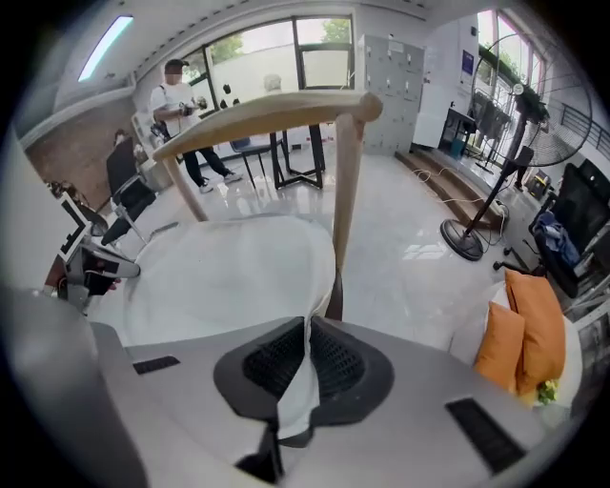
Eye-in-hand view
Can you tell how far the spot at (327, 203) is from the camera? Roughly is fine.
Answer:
Estimated at 54 inches.
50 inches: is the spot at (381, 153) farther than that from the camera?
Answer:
yes
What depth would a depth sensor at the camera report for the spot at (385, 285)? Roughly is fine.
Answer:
Looks like 32 inches.
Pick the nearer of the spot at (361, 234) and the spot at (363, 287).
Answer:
It's the spot at (363, 287).
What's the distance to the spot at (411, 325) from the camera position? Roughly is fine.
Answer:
About 25 inches.
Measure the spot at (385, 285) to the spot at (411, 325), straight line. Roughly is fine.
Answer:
It comes to 11 inches.
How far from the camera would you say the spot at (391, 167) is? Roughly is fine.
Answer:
Around 80 inches.
